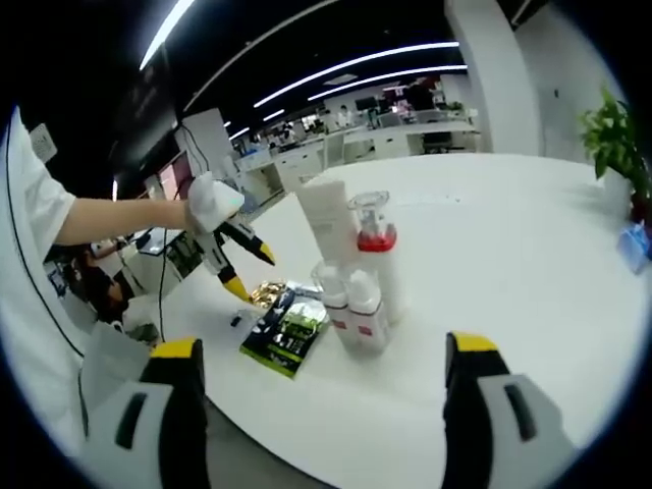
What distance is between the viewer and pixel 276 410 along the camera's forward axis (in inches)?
7.49

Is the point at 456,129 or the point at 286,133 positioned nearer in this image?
the point at 456,129

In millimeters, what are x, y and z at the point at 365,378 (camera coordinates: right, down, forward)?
(47, 152, 203)

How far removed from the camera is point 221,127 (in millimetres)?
3865

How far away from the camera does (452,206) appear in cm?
44.9

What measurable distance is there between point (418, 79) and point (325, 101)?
2443 mm

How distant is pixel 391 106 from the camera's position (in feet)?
12.45

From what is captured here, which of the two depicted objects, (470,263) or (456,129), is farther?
(456,129)

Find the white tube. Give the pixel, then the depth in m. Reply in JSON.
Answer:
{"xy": [331, 224], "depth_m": 0.221}

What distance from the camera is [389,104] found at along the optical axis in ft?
12.57

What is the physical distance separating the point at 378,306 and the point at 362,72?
5.68 meters

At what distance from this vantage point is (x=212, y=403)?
0.665 ft

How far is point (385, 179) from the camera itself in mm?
751

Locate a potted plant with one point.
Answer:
(611, 132)

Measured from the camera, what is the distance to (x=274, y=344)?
0.28 metres

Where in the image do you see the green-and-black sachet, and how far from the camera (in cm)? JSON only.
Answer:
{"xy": [285, 336], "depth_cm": 28.6}

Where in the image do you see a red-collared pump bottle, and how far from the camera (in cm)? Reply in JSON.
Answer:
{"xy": [375, 250], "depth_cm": 20.1}

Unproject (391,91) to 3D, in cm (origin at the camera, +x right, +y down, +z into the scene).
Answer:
(150.2, -337.5, 367.6)

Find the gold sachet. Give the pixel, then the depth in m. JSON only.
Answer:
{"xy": [267, 295], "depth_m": 0.386}

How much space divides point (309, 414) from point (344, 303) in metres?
0.14

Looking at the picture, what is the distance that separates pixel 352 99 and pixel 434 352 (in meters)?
5.61

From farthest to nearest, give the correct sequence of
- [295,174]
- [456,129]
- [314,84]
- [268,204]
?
[314,84], [268,204], [295,174], [456,129]
